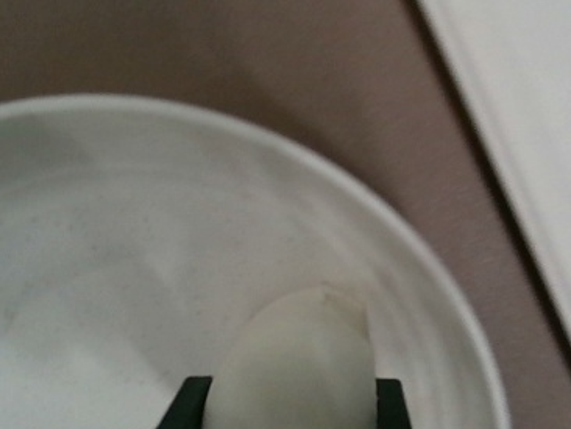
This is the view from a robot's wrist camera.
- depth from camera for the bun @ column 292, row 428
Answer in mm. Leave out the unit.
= 132
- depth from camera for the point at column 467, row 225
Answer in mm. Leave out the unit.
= 164
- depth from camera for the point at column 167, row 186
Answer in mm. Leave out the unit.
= 158
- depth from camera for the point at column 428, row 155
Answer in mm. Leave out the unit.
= 161
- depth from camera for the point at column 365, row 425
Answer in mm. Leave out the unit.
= 132
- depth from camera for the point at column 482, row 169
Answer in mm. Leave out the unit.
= 161
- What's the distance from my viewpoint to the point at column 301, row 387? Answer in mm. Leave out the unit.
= 134
